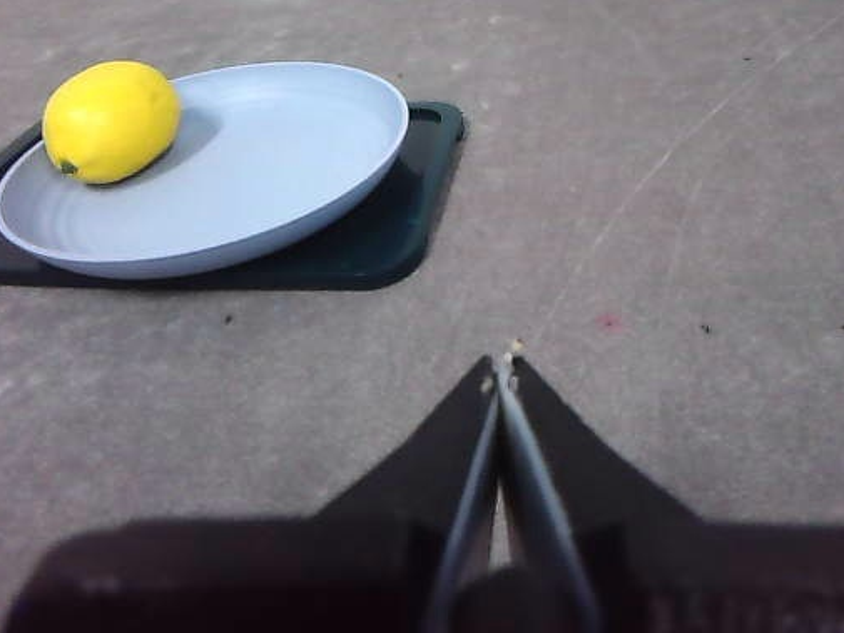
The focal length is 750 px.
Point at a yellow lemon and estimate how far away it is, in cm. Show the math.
Location: (111, 121)
Edges: (85, 70), (136, 172)
Size in pixels = √((136 - 85)² + (172 - 70)²) = 114 px
Physical size ≈ 5.7 cm
Distance from the camera = focal length · physical size / size in pixels = 750 · 5.7 / 114 = 37.5 cm
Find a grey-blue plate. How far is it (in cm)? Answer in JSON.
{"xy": [253, 172], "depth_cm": 39.9}
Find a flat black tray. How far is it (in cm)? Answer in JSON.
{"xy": [406, 216], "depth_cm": 35.9}
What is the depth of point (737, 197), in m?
0.36
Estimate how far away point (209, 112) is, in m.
0.45
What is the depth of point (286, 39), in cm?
57.5
